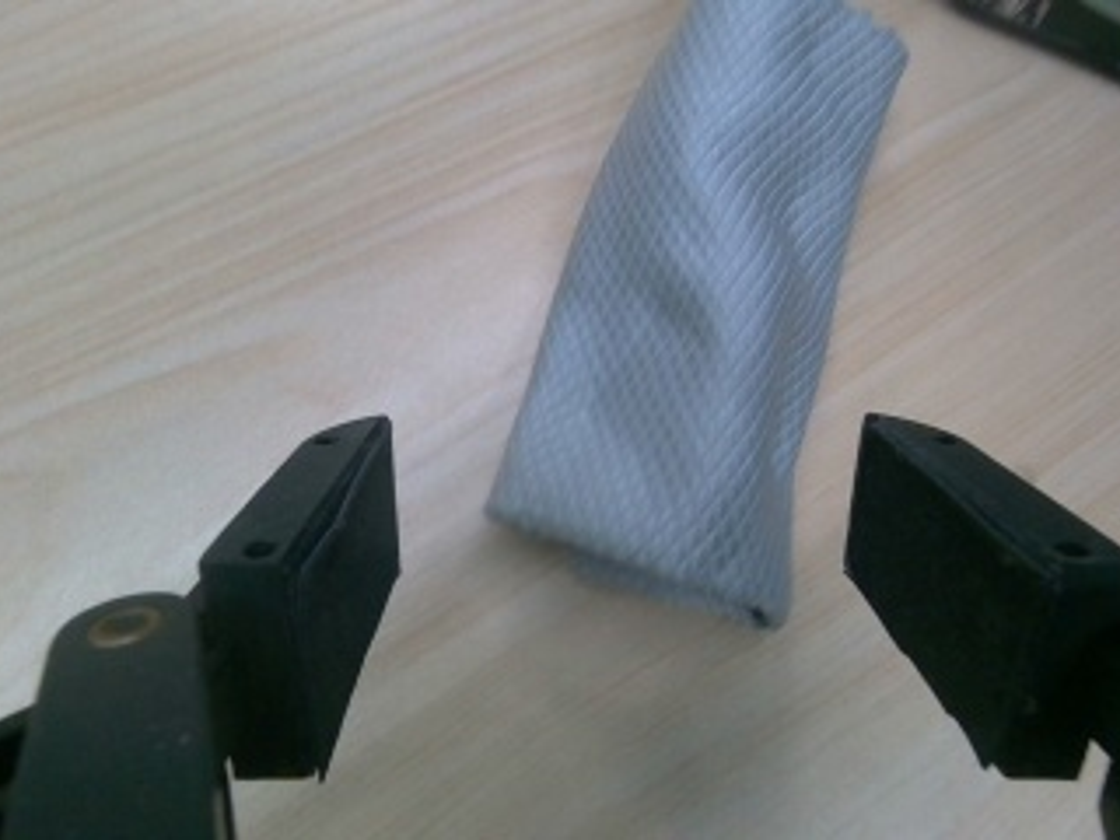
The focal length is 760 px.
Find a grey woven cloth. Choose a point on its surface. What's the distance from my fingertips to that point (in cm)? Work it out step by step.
Where the fingertips would meet: pixel (614, 470), depth ≈ 11.4 cm
Grey woven cloth: pixel (649, 463), depth ≈ 13.7 cm
Ahead = object depth - fingertip depth = 13.7 - 11.4 = 2.3 cm
Right of the fingertips ≈ 0.8 cm
Down from the fingertips ≈ 0.0 cm
Distance = √(ahead² + right² + down²) = √(2.3² + 0.8² + 0.0²) = 2.4 cm
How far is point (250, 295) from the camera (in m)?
0.15
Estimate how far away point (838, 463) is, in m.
0.16
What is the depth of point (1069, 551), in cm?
7.0
